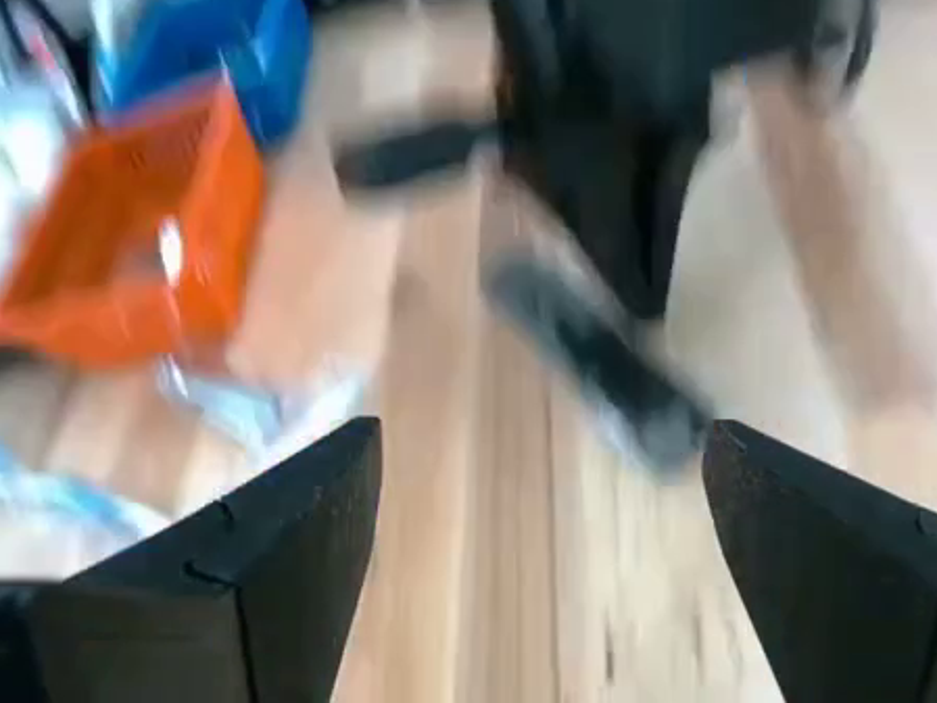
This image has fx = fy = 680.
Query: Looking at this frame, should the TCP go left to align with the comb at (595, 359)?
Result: no
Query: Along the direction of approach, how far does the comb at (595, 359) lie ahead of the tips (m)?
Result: about 0.153 m
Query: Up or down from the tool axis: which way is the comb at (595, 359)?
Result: down
